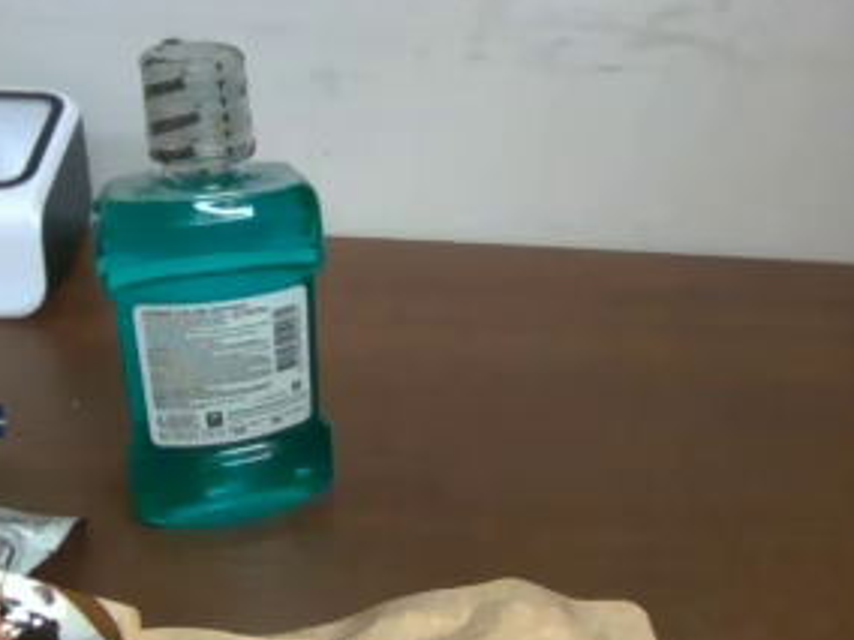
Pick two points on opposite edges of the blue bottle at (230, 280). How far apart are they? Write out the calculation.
Physical size ≈ 6.8 cm
Edge pixels: (107, 286), (314, 276)
Size in pixels = sqrt((314 - 107)^2 + (286 - 276)^2) = 207 px
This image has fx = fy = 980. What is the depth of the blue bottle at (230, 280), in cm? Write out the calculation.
Distance = focal length * physical size / size in pixels = 980 * 6.8 / 207 = 32.2 cm
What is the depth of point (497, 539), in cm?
37.7
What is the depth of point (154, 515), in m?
0.37
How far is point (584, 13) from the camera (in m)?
0.57
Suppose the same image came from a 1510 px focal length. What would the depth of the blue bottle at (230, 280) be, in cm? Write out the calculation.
Distance = focal length * physical size / size in pixels = 1510 * 6.8 / 207 = 49.6 cm
